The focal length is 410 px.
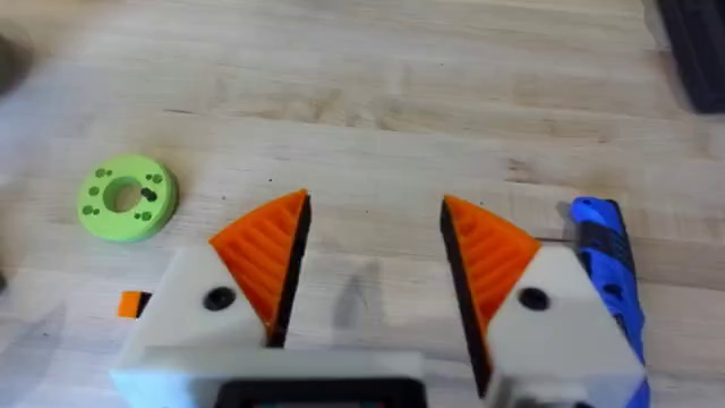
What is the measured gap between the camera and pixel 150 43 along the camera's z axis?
0.48 meters

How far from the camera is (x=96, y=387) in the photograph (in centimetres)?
36.6

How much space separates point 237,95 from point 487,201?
29.4 cm

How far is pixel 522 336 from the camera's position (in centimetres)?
13.2

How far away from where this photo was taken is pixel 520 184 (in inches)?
16.96

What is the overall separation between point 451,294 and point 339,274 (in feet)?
0.36

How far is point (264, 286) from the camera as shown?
0.519 feet

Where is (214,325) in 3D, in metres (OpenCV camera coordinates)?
(-0.050, 0.042, 0.135)

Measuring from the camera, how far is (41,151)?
1.433 feet

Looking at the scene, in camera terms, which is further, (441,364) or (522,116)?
(522,116)

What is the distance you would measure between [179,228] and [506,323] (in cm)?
36.0

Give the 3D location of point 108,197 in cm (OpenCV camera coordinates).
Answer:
(-25.5, 0.0, 40.8)

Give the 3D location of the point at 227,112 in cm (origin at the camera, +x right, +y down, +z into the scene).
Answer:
(-15.3, -9.3, 45.3)

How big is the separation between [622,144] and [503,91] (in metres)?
0.14

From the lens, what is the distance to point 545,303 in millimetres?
147

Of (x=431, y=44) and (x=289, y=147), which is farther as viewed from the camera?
(x=431, y=44)

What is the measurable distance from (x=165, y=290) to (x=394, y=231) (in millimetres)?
284

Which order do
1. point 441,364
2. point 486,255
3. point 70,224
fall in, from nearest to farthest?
1. point 486,255
2. point 441,364
3. point 70,224

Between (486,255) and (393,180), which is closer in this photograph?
(486,255)

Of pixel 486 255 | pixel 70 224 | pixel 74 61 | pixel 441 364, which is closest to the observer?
pixel 486 255

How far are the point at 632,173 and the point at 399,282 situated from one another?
27.3 cm

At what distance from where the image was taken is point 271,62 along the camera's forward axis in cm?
47.4

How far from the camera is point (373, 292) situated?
394mm
